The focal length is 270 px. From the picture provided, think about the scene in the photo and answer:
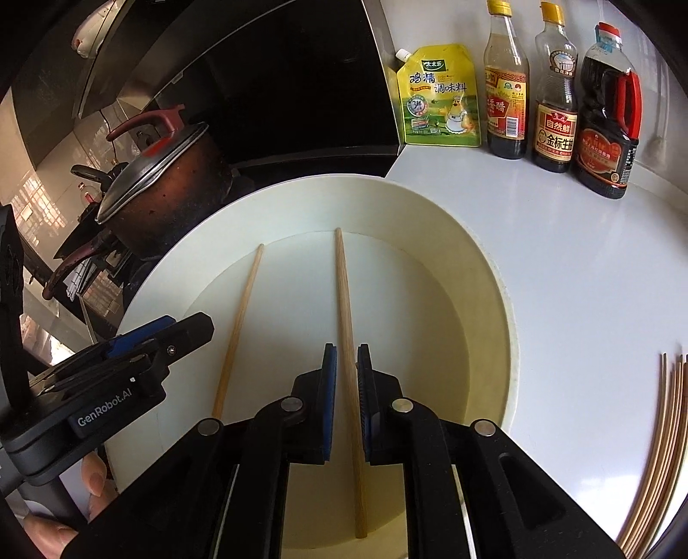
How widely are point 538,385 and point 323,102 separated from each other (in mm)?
452

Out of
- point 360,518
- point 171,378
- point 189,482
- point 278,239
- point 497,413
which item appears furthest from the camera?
point 278,239

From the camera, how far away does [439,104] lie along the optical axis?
1.017 feet

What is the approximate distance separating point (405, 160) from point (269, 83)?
0.27m

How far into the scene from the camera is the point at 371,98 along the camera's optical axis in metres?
0.31

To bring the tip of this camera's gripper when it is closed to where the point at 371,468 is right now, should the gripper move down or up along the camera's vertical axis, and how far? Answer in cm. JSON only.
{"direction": "down", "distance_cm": 6.0}

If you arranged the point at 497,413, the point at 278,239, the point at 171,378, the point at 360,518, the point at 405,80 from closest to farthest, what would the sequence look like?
the point at 497,413, the point at 360,518, the point at 171,378, the point at 278,239, the point at 405,80

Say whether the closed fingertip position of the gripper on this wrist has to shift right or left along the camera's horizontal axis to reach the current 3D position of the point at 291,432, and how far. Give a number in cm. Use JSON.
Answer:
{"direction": "left", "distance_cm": 1.7}

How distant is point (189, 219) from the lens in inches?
9.89

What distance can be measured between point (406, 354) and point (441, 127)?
0.36 metres

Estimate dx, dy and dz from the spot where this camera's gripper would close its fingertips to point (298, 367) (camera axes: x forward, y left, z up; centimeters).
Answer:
(4.3, 3.3, -1.4)

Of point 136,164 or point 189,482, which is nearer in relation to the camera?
point 189,482

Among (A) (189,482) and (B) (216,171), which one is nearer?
(A) (189,482)

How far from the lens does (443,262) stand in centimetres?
16.6

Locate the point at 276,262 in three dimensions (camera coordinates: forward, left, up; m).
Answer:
(0.240, 0.064, 0.030)

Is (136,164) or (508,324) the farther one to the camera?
(136,164)

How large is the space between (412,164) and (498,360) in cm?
32.0

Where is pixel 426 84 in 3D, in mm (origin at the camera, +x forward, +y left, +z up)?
(295, -124, 320)

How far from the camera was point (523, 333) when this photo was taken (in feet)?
0.54

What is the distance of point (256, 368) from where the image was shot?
0.593ft

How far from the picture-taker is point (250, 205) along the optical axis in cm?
22.8

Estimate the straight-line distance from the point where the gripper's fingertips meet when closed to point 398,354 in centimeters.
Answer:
4.5

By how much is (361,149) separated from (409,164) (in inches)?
3.87

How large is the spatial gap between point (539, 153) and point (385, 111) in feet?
0.77

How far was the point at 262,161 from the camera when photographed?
1.629 ft

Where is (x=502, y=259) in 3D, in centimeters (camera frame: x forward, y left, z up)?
(20.8, -14.2, 3.1)

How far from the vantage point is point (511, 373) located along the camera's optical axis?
82mm
